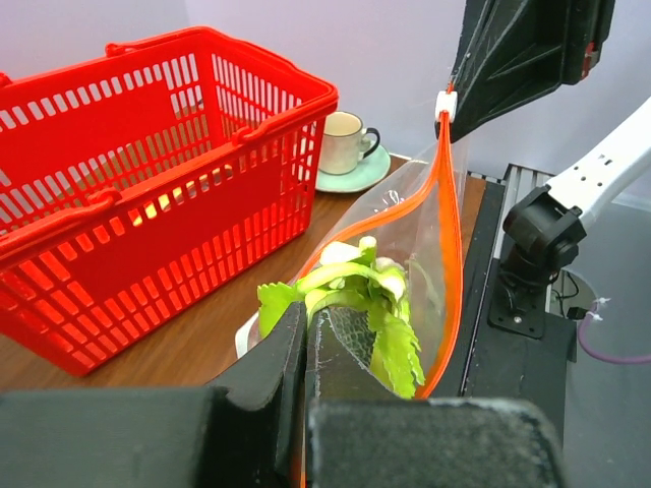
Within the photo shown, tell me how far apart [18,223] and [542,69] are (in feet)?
2.197

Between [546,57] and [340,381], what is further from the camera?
[546,57]

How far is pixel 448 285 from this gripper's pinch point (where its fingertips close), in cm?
8.8

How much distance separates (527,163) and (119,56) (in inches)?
28.54

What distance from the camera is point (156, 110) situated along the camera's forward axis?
2.068 ft

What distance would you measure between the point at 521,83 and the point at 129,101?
1.861 ft

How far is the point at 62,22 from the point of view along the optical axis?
0.629 meters

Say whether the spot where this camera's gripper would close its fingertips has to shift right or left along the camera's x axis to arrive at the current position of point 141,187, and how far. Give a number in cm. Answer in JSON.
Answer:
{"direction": "left", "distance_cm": 16.5}

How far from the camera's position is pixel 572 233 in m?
0.468

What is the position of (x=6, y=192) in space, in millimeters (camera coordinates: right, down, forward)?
(-447, -75, 538)

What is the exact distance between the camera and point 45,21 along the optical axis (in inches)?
23.92

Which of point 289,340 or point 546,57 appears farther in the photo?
point 546,57

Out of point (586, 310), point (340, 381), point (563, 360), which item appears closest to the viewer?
point (340, 381)

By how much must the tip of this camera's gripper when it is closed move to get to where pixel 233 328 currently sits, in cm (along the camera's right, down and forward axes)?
(-12.3, 8.4, 37.8)

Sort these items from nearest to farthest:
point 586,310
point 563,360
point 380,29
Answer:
point 563,360, point 586,310, point 380,29

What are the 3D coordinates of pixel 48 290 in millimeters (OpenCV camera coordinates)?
(-261, 39, 360)

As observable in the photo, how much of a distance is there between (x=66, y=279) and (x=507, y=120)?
2.391 ft

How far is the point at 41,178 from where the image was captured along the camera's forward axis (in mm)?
559

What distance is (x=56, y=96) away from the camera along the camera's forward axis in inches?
21.27

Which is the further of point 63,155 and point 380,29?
point 380,29

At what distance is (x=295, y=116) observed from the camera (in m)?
0.442

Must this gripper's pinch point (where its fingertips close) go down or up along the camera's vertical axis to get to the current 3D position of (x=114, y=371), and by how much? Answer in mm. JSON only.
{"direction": "down", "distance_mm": 128}

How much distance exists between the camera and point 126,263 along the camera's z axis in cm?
40.9

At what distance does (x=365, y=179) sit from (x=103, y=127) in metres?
0.432

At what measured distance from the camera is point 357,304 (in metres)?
0.156

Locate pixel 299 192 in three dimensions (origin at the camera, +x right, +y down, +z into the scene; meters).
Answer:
(-0.046, -0.077, 0.560)

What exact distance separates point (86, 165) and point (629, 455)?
79.2cm
